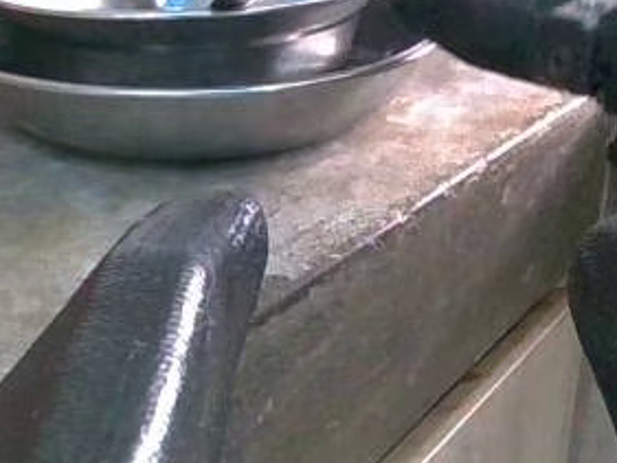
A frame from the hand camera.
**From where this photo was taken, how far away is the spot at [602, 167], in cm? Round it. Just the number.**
33

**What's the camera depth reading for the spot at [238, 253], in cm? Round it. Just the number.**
9

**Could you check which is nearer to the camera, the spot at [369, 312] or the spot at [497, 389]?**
spot at [369, 312]

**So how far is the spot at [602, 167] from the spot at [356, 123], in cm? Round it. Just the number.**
11

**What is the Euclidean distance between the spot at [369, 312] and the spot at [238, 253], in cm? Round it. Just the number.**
14

